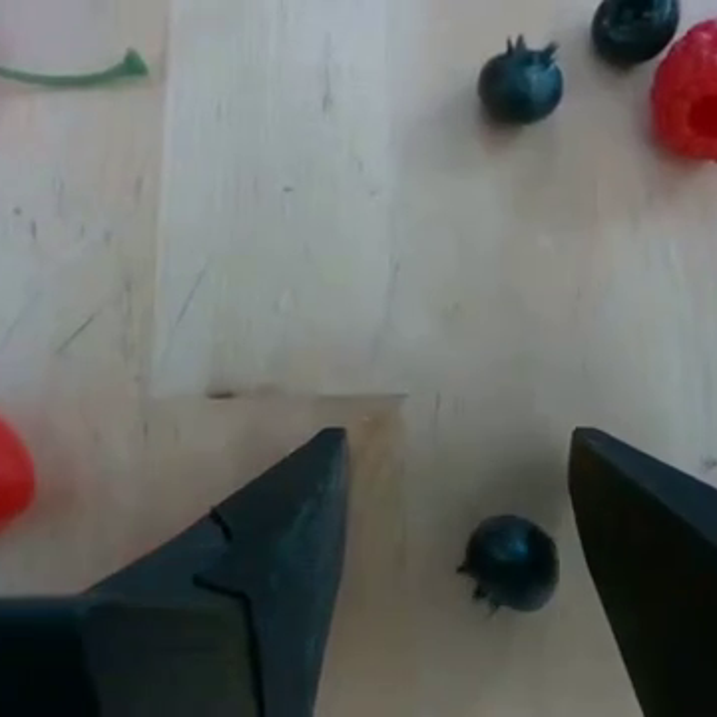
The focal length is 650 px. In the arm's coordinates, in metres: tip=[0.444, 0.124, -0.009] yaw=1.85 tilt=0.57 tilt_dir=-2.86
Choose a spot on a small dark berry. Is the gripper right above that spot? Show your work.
Small dark berry: pixel (510, 562)
Going straight down, the gripper lands at: (474, 467)
Error right in the picture ≈ 0.005 m
Error up in the picture ≈ -0.015 m
Picture right, in the arm's axes = (cos(yaw), sin(yaw)) = (cos(1.85), sin(1.85)) = (-0.276, 0.961)
Picture up, in the arm's axes = (-sin(yaw), cos(yaw)) = (-0.961, -0.276)
Move = error right × picture right + error up × picture up = 0.005 × (-0.276, 0.961) + (-0.015) × (-0.961, -0.276) = (0.013, 0.009) m
New position = tip + move = (0.444, 0.124) + (0.013, 0.009) = (0.457, 0.133) m
Distance to move = √(0.013² + 0.009²) = 0.016 m
Lined up (within 0.02 m)? 0.016 < 0.02, so yes
